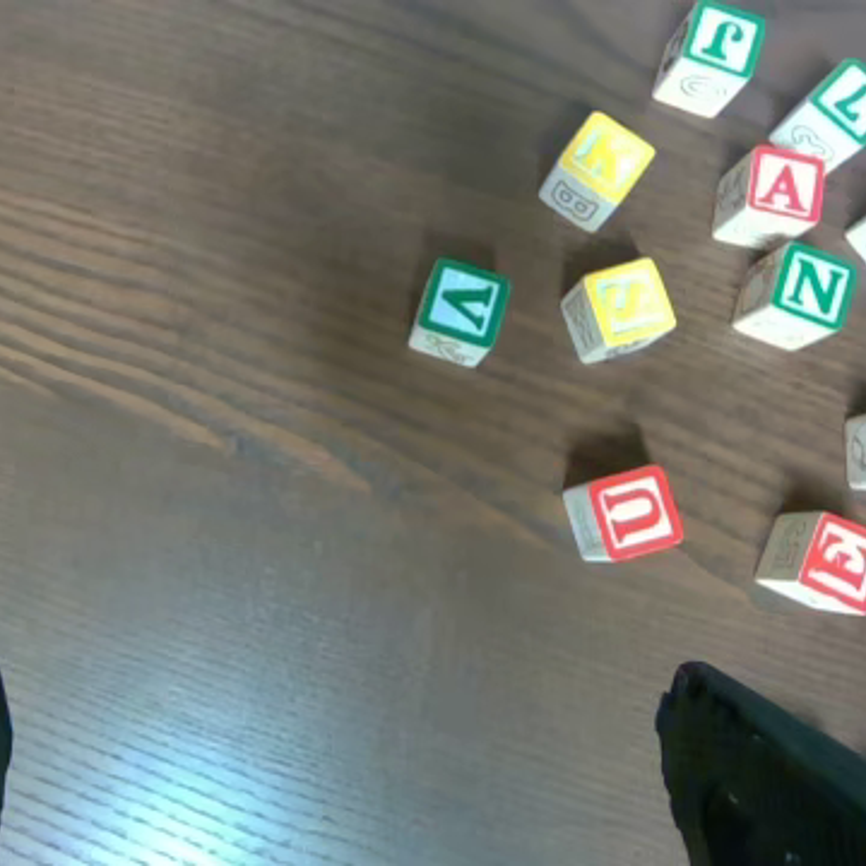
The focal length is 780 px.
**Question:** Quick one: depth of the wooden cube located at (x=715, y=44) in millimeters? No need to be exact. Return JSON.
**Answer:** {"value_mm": 321}

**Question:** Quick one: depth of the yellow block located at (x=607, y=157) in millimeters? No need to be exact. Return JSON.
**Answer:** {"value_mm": 311}

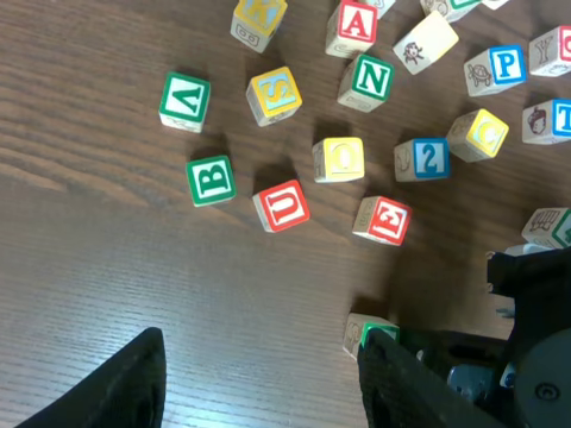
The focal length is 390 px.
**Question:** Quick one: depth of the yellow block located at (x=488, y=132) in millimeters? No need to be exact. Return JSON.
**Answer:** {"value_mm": 302}

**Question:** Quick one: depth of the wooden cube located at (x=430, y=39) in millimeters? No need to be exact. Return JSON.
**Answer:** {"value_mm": 295}

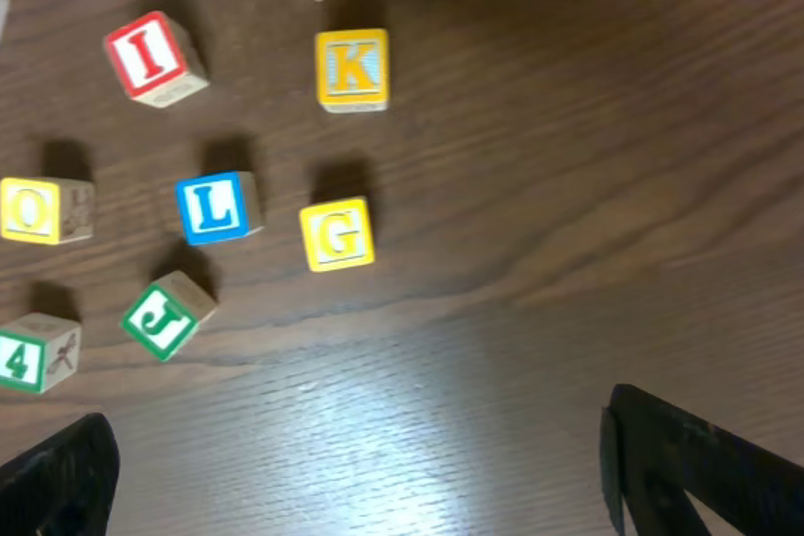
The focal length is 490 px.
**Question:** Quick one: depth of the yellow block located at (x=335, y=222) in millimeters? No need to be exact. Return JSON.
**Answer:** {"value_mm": 220}

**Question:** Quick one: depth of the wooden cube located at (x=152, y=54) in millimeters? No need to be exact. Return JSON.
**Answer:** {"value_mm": 213}

